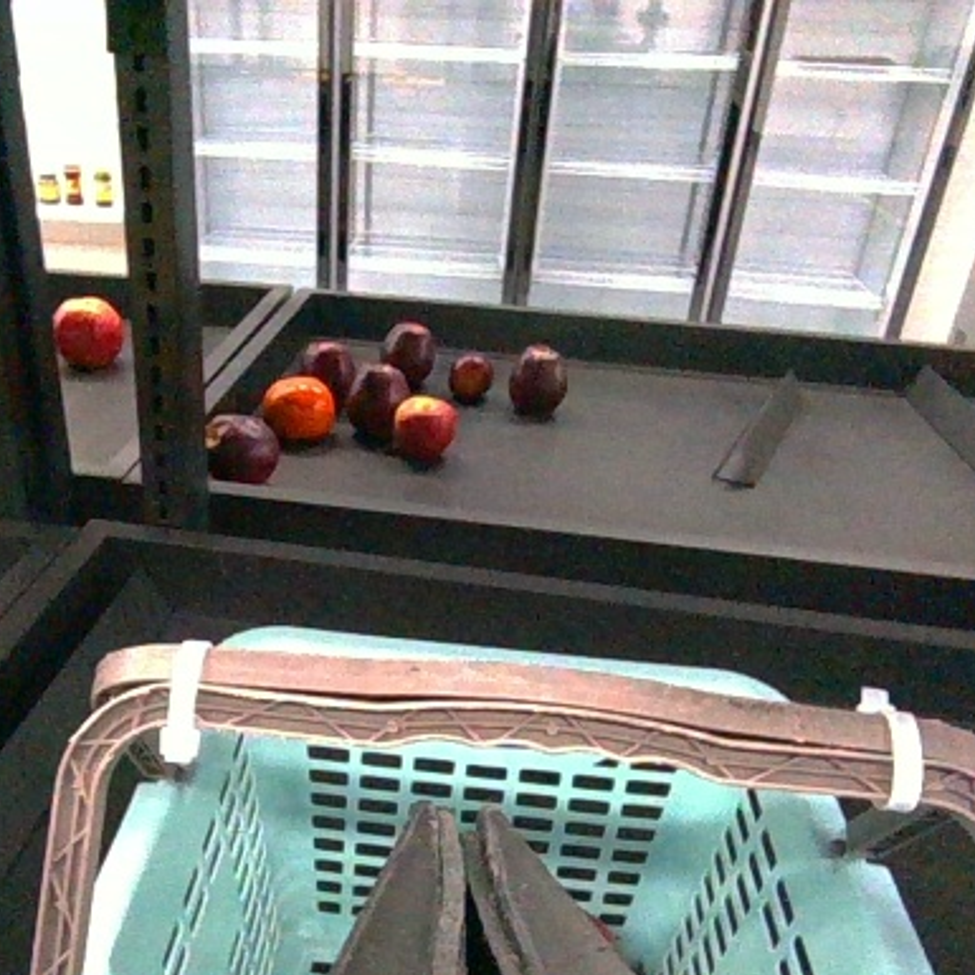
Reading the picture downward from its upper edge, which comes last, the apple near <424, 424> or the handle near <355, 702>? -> the handle
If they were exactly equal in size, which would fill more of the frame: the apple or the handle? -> the handle
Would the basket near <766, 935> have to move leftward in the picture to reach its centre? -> yes
